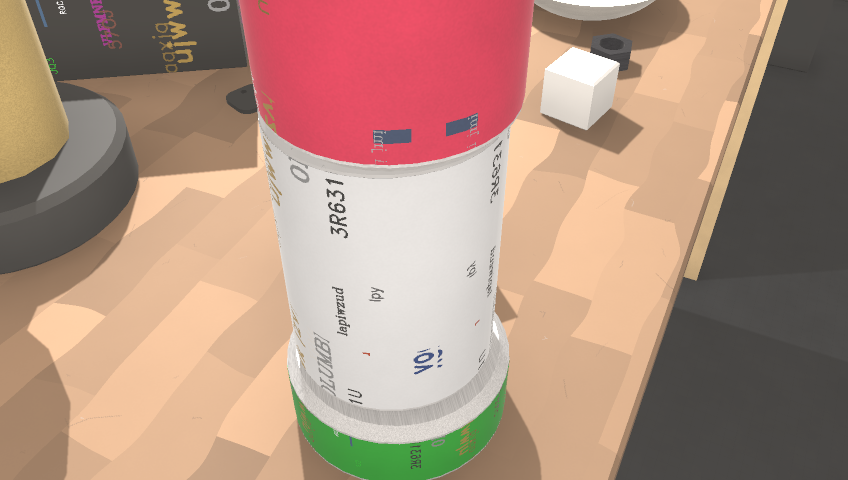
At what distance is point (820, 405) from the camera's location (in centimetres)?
109.4

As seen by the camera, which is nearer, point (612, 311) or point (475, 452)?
point (475, 452)

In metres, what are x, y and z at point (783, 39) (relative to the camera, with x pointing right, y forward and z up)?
(0.784, 1.728, 0.437)

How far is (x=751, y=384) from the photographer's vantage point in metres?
1.12

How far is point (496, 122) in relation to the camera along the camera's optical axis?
0.651ft

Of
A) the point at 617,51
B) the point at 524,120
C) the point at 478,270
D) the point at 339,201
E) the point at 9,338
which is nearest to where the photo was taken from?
the point at 339,201

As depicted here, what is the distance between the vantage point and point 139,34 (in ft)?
1.62

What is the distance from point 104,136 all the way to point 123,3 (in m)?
0.12

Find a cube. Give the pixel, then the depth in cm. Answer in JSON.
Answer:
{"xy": [579, 88], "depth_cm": 45.2}

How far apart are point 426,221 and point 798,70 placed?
1787mm

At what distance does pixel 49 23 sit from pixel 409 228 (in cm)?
37.0

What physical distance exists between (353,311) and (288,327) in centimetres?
12.0

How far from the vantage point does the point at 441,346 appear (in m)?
0.26

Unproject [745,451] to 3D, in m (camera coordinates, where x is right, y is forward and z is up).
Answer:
(0.422, 1.040, -0.278)

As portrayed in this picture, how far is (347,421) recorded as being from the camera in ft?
0.90

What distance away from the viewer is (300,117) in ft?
0.62

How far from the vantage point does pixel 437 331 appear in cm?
25.0
